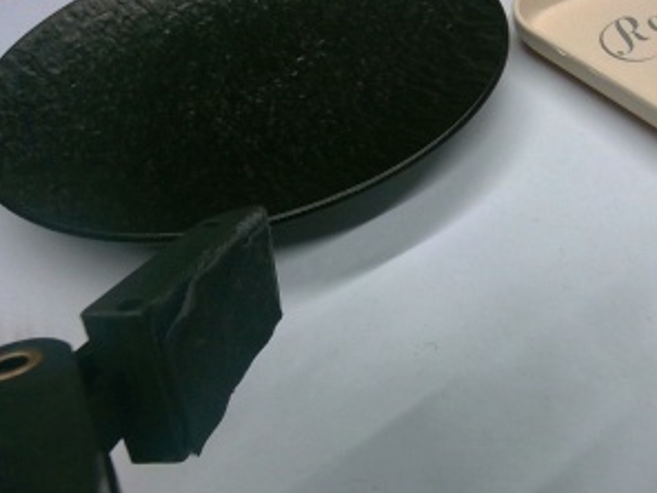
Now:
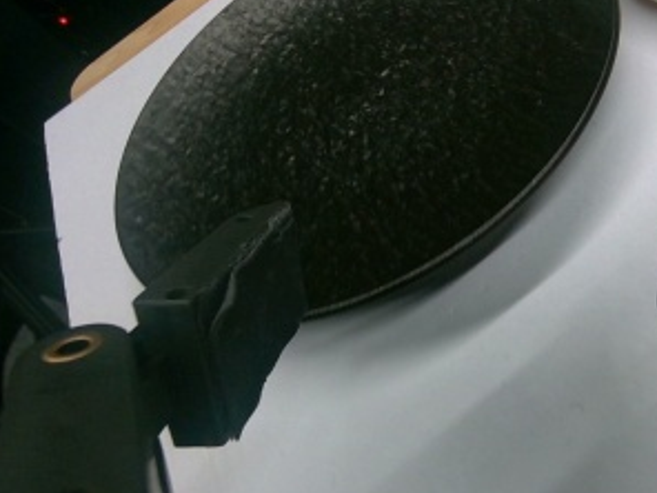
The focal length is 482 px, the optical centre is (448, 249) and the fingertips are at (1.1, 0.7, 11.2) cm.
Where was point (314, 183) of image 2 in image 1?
[212, 136]
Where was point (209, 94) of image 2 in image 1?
[110, 40]
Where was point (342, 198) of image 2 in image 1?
[239, 152]
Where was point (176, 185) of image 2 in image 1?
[52, 112]
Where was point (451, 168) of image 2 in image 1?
[350, 139]
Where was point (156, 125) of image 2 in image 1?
[39, 53]
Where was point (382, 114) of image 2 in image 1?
[292, 91]
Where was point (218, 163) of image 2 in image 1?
[107, 103]
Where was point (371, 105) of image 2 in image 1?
[283, 82]
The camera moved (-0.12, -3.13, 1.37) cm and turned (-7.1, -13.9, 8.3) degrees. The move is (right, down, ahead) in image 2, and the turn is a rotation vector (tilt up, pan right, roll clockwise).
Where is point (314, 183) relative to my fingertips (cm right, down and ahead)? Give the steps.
Match in image 1: (212, 136)
Lens distortion: small
With the camera's turn undone = (212, 136) rotated by (7.1, 13.9, -8.3) degrees = (322, 109)
Shift in y = 109 - 183 = -74 px
Pixels from centre = 109 - 249 = -140 px
Depth = (focal length * move down - pixels from centre * move ahead) / shift = (482 * (-3.13) - (-140) * 1.37) / (-74) = (-1508.66 - (-191.8)) / (-74) = -1316.86 / (-74) = 17.8 cm
Right of the camera = (x - centre x) * depth / focal length = (314 - 448) * 17.8 / 482 = -4.9 cm
Down from the camera = (y - centre y) * depth / focal length = (183 - 249) * 17.8 / 482 = -2.4 cm
From the fingertips = (right, down, depth) - fingertips = (-4.9, -2.4, 17.8) - (1.1, 0.7, 11.2) = (-6.0, -3.1, 6.6) cm
Would the fingertips close on that exact spot? no
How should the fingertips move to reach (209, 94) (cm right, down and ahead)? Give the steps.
Match in image 1: (110, 40)
Lens distortion: small
With the camera's turn undone = (110, 40) rotated by (7.1, 13.9, -8.3) degrees = (222, 39)
Shift in y = 39 - 94 = -55 px
Pixels from centre = 39 - 249 = -210 px
Depth = (focal length * move down - pixels from centre * move ahead) / shift = (482 * (-3.13) - (-210) * 1.37) / (-55) = (-1508.66 - (-287.7)) / (-55) = -1220.96 / (-55) = 22.2 cm
Right of the camera = (x - centre x) * depth / focal length = (209 - 448) * 22.2 / 482 = -11.0 cm
Down from the camera = (y - centre y) * depth / focal length = (94 - 249) * 22.2 / 482 = -7.1 cm
From the fingertips = (right, down, depth) - fingertips = (-11.0, -7.1, 22.2) - (1.1, 0.7, 11.2) = (-12.1, -7.8, 11.0) cm
Would the fingertips close on that exact spot? no
